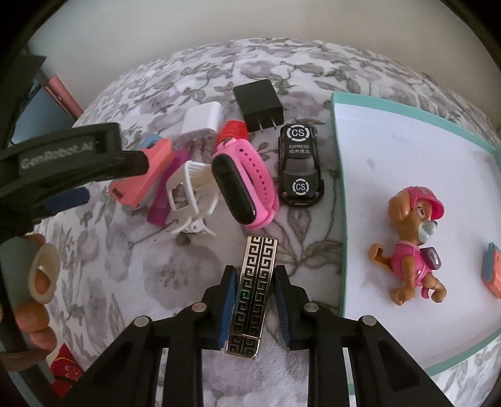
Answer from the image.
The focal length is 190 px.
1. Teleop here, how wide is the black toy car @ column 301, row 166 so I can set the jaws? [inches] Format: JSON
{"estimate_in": 1.1}
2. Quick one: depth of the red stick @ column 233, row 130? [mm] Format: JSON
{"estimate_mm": 152}
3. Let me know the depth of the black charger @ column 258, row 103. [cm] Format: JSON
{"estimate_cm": 15.3}
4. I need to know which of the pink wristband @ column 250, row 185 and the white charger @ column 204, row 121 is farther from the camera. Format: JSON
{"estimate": "white charger"}
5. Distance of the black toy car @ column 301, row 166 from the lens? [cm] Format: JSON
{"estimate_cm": 12.6}
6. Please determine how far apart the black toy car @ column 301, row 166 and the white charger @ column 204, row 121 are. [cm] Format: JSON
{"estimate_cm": 10.1}
